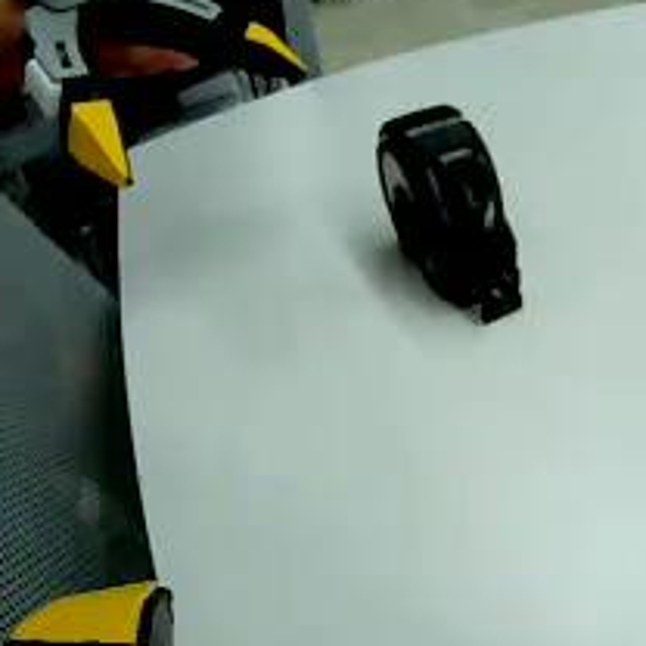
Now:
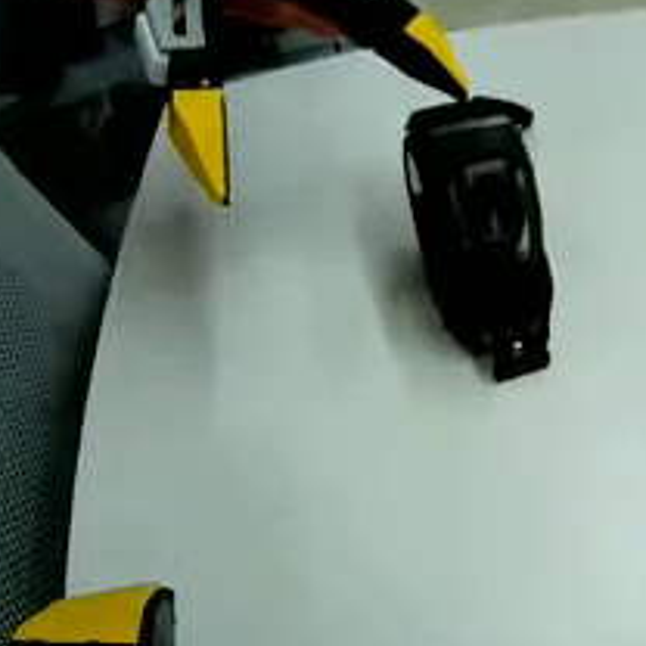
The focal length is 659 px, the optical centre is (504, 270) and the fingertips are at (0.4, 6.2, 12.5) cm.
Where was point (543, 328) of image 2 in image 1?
[513, 276]
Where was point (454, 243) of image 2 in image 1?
[436, 219]
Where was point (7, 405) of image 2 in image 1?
[48, 430]
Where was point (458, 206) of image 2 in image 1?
[437, 188]
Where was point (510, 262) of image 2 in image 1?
[479, 231]
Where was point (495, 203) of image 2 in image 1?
[467, 180]
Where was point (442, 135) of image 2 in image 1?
[417, 135]
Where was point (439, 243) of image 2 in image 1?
[417, 224]
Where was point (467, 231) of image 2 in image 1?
[446, 207]
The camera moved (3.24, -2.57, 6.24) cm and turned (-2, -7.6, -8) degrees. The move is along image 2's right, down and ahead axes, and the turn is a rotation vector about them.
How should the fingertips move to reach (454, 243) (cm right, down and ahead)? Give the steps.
In image 1: (436, 219)
Lens distortion: small
Without the rotation = (436, 219) rotated by (2, 7.6, 8) degrees = (533, 193)
Shift in x = 533 - 454 = 79 px
Pixels from centre = 533 - 504 = 29 px
Depth = (focal length * move right - pixels from centre * move ahead) / shift = (659 * 3.24 - 29 * 6.24) / 79 = (2135.16 - 180.96) / 79 = 1954.2 / 79 = 24.7 cm
Right of the camera = (x - centre x) * depth / focal length = (454 - 504) * 24.7 / 659 = -1.9 cm
Down from the camera = (y - centre y) * depth / focal length = (243 - 270) * 24.7 / 659 = -1.0 cm
Offset = (right, down, depth) - fingertips = (-1.9, -1.0, 24.7) - (0.4, 6.2, 12.5) = (-2.3, -7.2, 12.2) cm
Would closing now pinch that exact spot? no
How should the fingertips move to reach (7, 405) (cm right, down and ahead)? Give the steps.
In image 1: (48, 430)
Lens distortion: too large to triangulate
Estimated depth ≈ 24.1 cm
Right of the camera ≈ -23.3 cm
Down from the camera ≈ 6.3 cm
Offset = (right, down, depth) - fingertips = (-23.3, 6.3, 24.1) - (0.4, 6.2, 12.5) = (-23.7, 0.1, 11.6) cm
Would closing now pinch that exact spot? no
